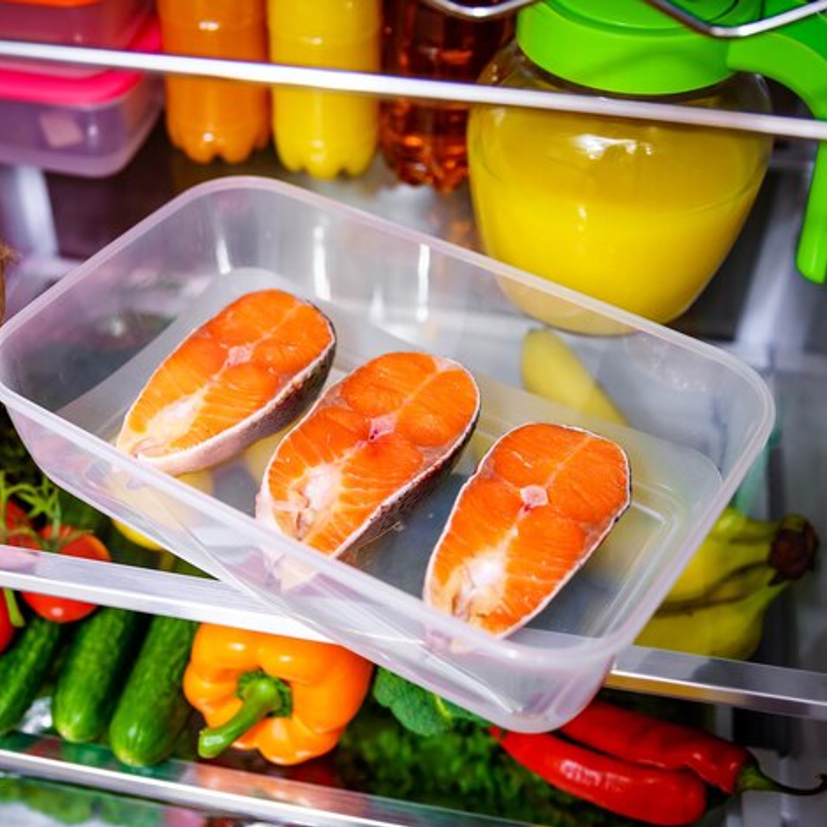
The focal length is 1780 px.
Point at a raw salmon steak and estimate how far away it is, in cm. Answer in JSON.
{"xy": [369, 450], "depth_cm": 82.4}
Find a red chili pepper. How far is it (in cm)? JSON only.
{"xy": [676, 748], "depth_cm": 93.4}
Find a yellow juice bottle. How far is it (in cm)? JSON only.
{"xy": [614, 198], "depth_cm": 85.0}
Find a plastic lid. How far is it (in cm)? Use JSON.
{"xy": [29, 80], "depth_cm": 95.6}
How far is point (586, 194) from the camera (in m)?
0.853
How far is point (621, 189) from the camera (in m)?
0.850
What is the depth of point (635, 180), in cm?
85.1
